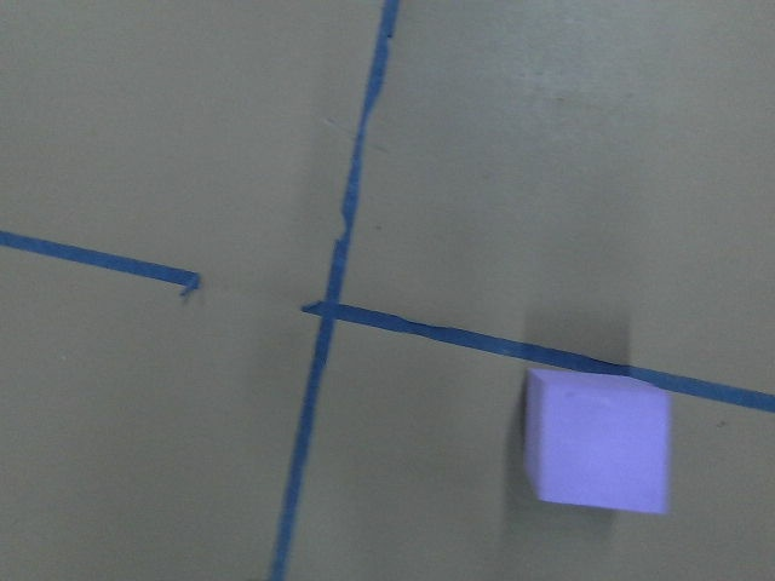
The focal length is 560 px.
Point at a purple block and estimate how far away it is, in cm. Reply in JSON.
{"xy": [596, 429], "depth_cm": 27.4}
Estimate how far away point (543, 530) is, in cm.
33.3
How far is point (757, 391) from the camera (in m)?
0.323
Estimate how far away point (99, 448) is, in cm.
36.6
